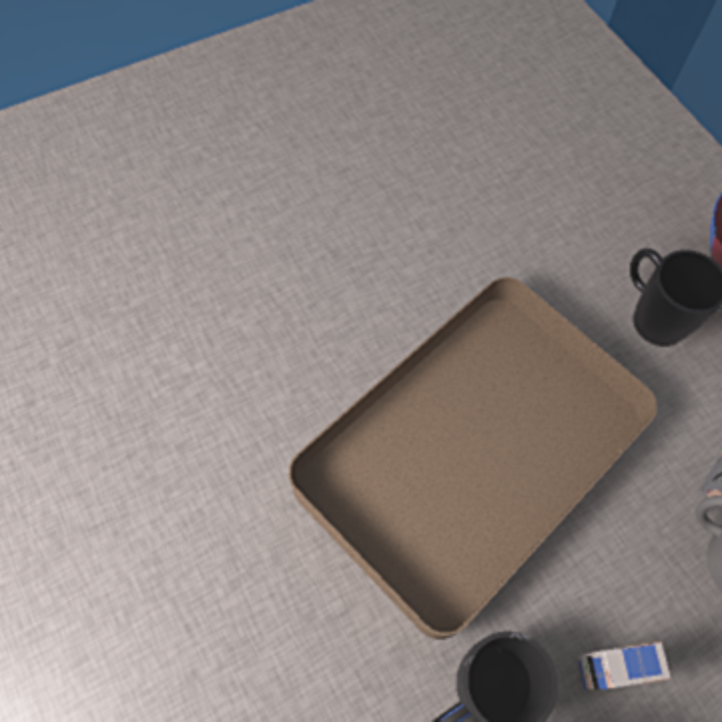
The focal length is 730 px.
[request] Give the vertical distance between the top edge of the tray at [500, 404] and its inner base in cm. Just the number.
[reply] 4.4
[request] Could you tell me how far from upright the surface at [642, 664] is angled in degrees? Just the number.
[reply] 90
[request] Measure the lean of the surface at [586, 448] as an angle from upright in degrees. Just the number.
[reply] 90
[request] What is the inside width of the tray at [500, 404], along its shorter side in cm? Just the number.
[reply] 20.7
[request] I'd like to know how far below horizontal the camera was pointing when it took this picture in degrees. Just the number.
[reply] 65
